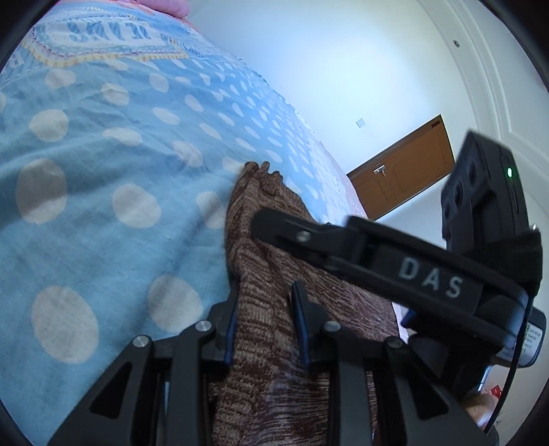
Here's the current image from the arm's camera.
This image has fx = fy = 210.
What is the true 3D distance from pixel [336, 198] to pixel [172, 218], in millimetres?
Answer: Around 453 millimetres.
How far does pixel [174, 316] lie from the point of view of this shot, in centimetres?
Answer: The depth is 8.8 centimetres.
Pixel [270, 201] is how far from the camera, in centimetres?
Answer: Maybe 17.8 centimetres.
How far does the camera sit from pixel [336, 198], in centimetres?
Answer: 50.0 centimetres, roughly.
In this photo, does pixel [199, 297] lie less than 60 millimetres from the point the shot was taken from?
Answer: No
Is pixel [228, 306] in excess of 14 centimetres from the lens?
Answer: No
